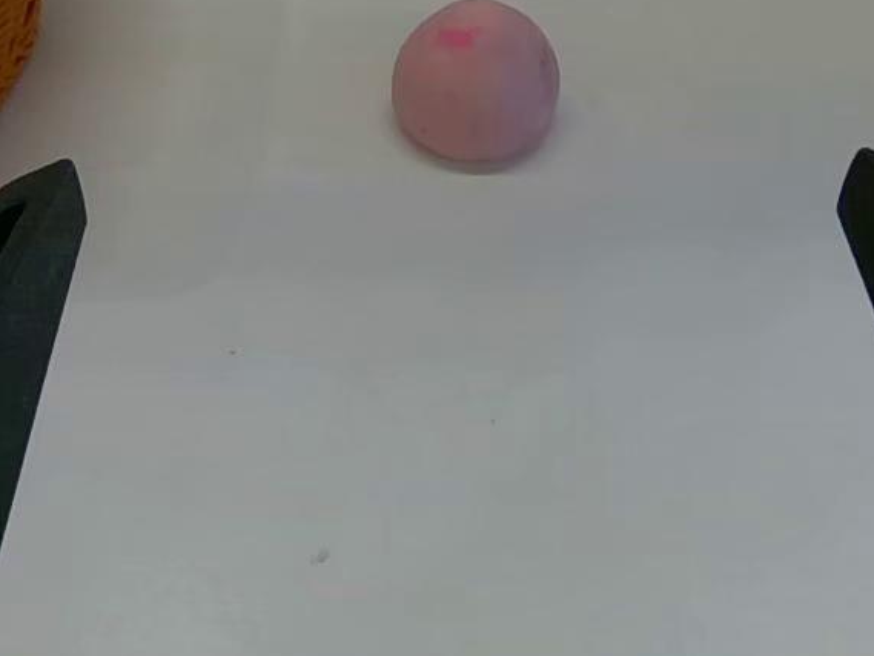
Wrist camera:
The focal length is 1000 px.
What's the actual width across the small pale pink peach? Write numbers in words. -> six centimetres
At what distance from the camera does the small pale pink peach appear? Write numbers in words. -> thirty-six centimetres
